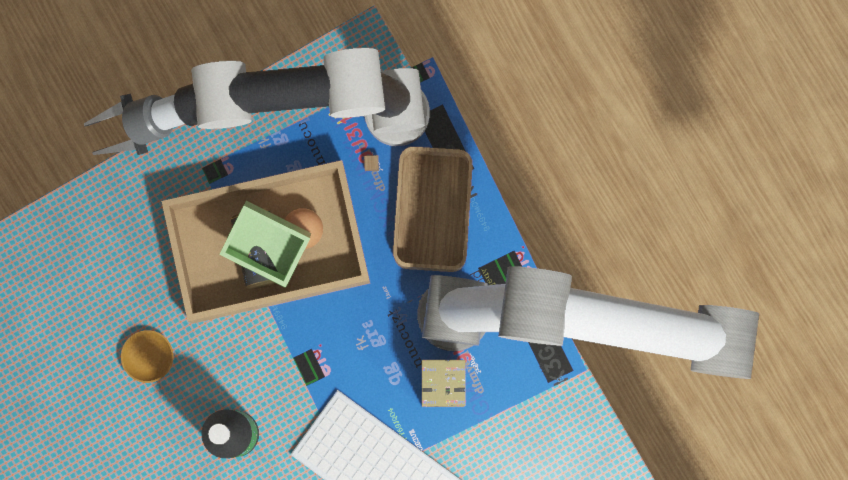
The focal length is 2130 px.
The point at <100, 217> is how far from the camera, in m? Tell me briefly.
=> It's 3.53 m away.
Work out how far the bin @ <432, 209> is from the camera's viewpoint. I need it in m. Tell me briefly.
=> Close to 3.52 m.
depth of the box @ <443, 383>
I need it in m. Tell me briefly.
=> The depth is 3.31 m.
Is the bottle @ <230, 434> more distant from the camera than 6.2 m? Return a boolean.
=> False
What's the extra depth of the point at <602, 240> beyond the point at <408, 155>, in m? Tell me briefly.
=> 0.90 m farther.
